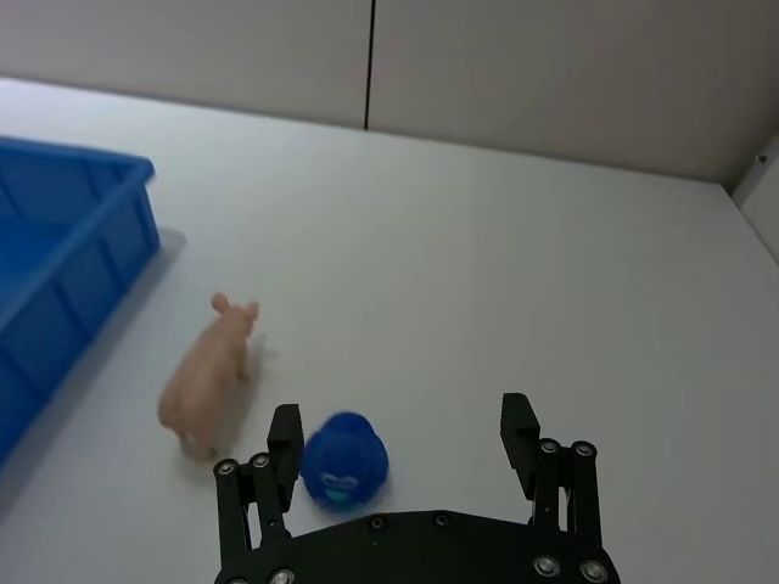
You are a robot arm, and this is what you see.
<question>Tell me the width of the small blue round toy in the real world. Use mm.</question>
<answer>45 millimetres</answer>
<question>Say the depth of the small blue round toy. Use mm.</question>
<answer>233 millimetres</answer>
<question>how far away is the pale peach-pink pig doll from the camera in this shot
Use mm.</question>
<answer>258 millimetres</answer>
